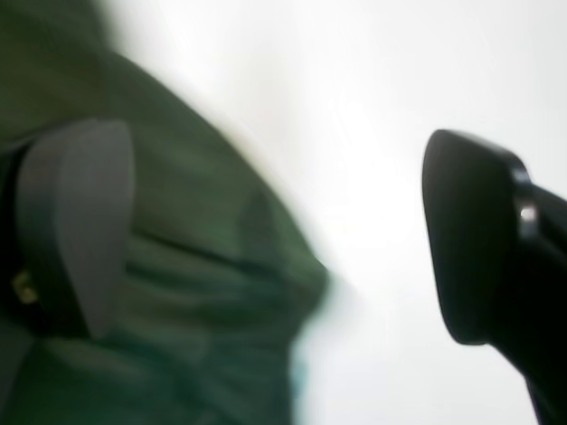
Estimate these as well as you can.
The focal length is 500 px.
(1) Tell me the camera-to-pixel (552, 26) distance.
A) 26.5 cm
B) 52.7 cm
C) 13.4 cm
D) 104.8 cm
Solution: A
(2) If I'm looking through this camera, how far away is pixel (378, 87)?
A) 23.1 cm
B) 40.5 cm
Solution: A
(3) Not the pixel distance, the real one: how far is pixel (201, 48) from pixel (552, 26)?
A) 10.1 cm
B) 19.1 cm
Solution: B
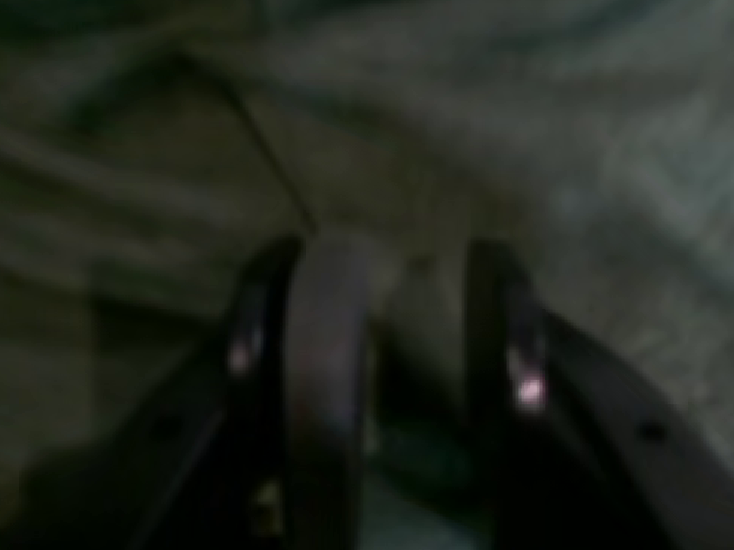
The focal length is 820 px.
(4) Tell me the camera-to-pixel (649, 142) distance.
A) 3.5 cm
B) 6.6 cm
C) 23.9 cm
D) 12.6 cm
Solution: D
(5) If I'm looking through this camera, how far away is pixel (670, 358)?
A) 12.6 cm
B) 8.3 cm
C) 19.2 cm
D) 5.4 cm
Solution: A
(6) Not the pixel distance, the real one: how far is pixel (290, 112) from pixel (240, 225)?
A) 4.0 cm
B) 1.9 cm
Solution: B
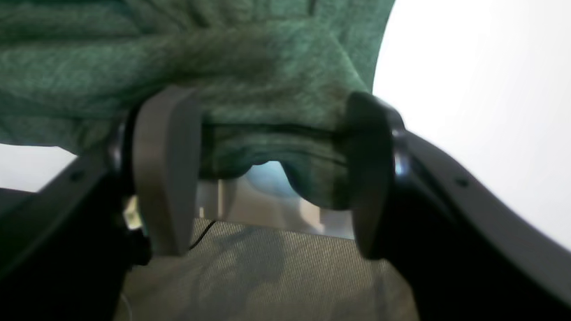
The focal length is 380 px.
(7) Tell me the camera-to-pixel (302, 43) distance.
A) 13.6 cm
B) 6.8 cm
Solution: A
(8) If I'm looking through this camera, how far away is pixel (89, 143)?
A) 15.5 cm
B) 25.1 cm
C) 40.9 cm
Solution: A
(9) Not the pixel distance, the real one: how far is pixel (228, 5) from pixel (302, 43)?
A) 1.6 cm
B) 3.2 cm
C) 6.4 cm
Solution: B
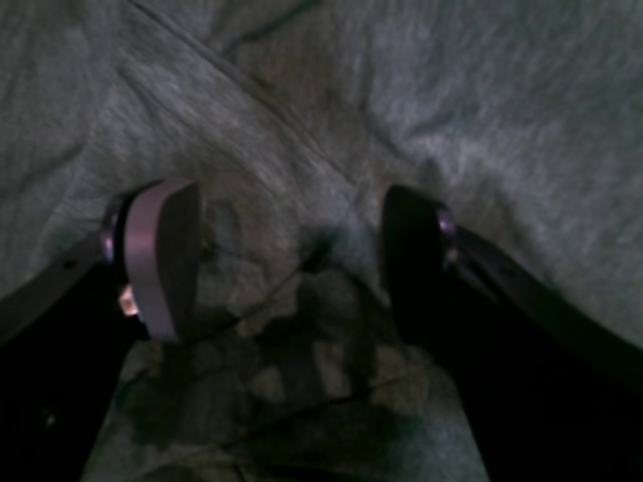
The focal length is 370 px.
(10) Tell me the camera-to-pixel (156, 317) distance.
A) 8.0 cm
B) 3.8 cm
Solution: A
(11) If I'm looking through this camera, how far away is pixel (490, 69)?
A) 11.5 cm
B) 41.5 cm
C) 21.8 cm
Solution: A
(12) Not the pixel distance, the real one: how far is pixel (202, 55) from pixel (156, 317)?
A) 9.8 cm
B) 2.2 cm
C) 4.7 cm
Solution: A
